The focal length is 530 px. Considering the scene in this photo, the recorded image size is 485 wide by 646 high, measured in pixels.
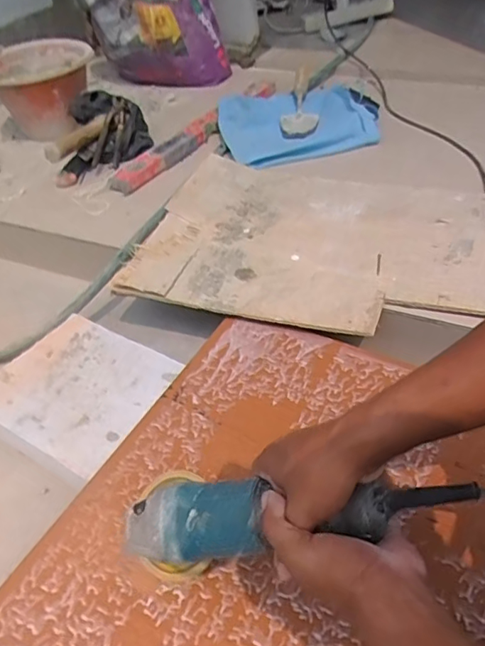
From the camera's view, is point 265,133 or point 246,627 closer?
point 246,627

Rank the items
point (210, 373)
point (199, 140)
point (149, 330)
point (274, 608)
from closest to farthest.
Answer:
point (274, 608)
point (210, 373)
point (149, 330)
point (199, 140)

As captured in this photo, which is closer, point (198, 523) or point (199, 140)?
point (198, 523)

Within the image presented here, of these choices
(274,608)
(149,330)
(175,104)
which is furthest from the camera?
(175,104)

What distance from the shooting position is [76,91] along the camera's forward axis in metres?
1.19

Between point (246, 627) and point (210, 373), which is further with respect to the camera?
point (210, 373)

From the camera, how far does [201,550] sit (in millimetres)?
437

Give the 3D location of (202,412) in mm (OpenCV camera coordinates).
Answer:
(-49, 110, 657)

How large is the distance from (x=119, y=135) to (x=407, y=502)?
0.97 meters

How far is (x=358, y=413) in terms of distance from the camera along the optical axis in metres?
0.36

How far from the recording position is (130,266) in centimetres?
82.2

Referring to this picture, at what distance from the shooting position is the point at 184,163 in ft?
3.66

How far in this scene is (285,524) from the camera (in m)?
0.37

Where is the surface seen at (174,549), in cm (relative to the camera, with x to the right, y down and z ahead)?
(-5.5, 18.6, 44.0)

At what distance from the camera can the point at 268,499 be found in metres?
0.40

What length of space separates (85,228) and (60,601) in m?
0.64

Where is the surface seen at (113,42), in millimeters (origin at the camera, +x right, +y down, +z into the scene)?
(-323, -707, 1383)

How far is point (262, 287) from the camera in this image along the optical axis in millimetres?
787

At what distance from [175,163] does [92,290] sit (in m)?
0.37

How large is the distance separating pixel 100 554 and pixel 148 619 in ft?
0.28

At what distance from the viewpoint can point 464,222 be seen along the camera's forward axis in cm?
83.7

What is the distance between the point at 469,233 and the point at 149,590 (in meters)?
0.67

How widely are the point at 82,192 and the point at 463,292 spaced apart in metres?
0.73
